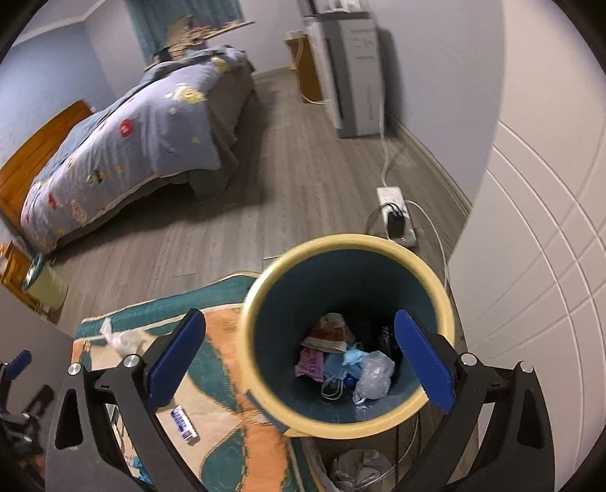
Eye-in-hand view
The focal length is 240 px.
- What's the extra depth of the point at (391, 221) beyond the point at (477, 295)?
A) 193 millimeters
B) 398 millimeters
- A
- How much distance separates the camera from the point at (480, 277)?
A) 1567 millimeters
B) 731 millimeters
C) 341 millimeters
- C
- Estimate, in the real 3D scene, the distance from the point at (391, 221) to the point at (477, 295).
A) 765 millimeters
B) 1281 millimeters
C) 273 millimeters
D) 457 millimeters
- C
